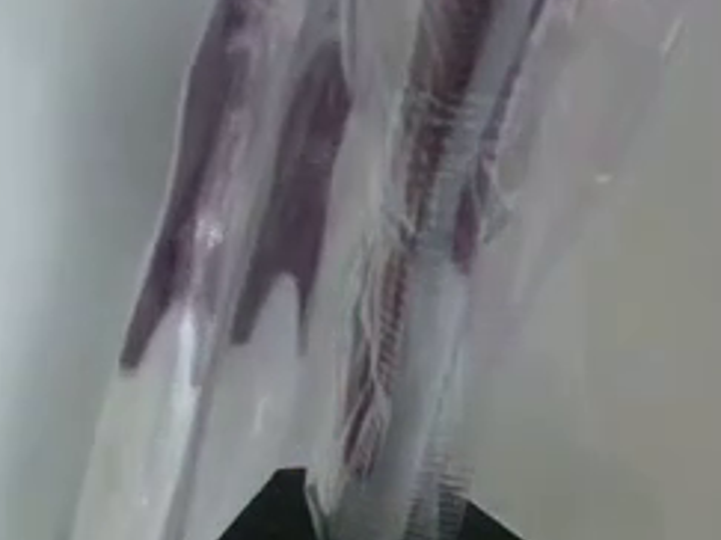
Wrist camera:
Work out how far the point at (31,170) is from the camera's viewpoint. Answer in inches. From the viewpoint of this photo, the point at (31,170) is 5.3 inches away.
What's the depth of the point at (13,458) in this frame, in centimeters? The point at (13,458) is at a depth of 13.5 centimeters.
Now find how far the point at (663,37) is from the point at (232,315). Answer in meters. The point at (232,315) and the point at (663,37) are 0.097 meters apart.
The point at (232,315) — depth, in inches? From the viewpoint of this photo, the point at (232,315) is 5.7 inches away.
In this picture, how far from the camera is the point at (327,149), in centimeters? The point at (327,149) has a depth from the camera of 14.9 centimeters.
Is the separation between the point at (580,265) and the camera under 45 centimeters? Yes
